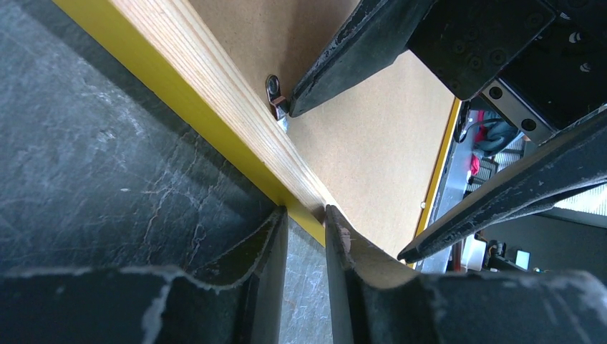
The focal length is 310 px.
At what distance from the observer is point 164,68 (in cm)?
7.3

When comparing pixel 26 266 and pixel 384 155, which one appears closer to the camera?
pixel 26 266

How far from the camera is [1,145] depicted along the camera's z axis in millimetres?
63

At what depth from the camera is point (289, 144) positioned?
4.50 inches

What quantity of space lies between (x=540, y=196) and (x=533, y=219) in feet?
13.826

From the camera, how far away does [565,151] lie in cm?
8.4

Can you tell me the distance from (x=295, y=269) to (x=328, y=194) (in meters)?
0.055

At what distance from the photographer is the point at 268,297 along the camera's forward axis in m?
0.083

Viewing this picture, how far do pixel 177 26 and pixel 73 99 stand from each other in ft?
0.100

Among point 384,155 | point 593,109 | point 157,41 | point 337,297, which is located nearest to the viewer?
point 157,41

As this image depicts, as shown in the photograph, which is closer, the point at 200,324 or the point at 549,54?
the point at 200,324

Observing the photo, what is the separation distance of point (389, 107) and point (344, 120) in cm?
7.0

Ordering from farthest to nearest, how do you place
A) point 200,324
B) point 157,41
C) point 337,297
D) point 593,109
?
point 593,109
point 337,297
point 157,41
point 200,324

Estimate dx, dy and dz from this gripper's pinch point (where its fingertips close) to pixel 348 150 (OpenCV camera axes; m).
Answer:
(0.026, -0.032, 0.036)

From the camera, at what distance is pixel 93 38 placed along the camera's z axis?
73 millimetres

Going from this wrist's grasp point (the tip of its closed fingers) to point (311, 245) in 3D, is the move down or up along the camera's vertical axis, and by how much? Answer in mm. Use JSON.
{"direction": "down", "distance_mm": 25}

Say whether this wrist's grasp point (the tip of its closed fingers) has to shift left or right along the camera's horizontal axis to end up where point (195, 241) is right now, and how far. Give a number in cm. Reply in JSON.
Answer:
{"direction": "left", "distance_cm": 3.8}

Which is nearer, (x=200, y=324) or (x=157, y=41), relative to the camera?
(x=200, y=324)

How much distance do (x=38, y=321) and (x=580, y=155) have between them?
11.5cm

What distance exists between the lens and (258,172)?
115 millimetres

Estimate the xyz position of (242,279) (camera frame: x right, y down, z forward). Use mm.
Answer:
(-14, 22, 65)

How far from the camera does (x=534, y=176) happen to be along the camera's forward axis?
0.086 metres

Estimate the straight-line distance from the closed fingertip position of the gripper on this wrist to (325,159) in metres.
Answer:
0.031

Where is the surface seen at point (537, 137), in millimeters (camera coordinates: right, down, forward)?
(100, -15, 133)

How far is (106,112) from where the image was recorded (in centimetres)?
7.9

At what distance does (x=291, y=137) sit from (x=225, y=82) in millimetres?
54

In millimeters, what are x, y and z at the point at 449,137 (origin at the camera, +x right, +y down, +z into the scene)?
(199, -49, 433)
